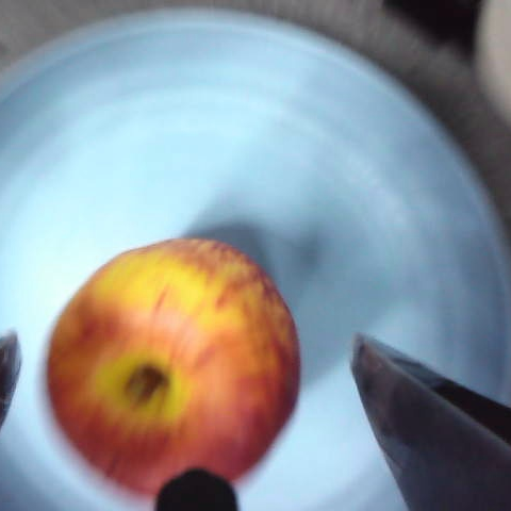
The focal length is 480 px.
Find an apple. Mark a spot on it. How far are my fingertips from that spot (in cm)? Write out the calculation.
Where the fingertips would meet: pixel (189, 346), depth ≈ 13.4 cm
Apple: pixel (172, 364), depth ≈ 10.5 cm
Ahead = object depth - fingertip depth = 10.5 - 13.4 = -2.9 cm
Right of the fingertips ≈ -0.3 cm
Down from the fingertips ≈ -0.2 cm
Distance = sqrt(ahead^2 + right^2 + down^2) = sqrt((-2.9)^2 + (-0.3)^2 + (-0.2)^2) = 2.9 cm
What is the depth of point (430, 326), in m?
0.154
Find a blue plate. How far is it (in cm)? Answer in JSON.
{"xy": [236, 128], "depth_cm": 16.4}
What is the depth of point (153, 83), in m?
0.161
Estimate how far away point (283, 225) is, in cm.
16.6
